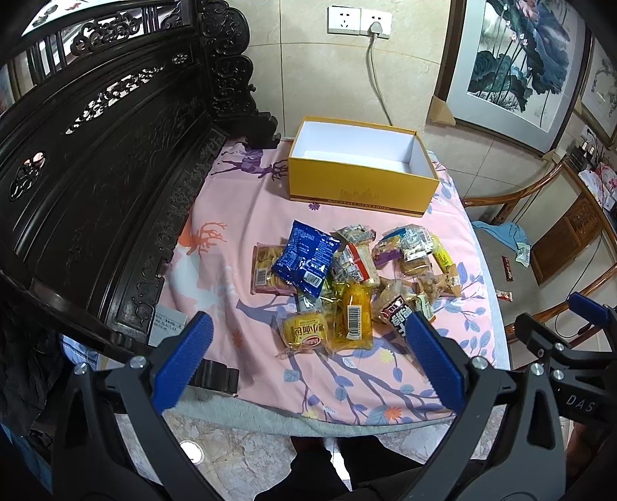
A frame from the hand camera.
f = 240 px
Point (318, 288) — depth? 39.6 centimetres
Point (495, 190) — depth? 84.2 centimetres
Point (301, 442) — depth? 72.4 centimetres
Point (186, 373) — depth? 8.0 centimetres
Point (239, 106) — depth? 58.0 centimetres
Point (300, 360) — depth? 34.9 centimetres
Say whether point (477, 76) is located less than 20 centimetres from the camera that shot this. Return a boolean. false
